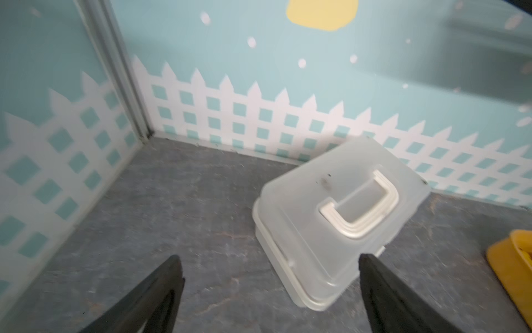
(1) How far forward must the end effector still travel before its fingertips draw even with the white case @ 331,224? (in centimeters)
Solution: 10.8
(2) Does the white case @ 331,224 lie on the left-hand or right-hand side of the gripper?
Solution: right
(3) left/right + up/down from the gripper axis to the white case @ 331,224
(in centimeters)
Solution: right 7.7 and down 7.9
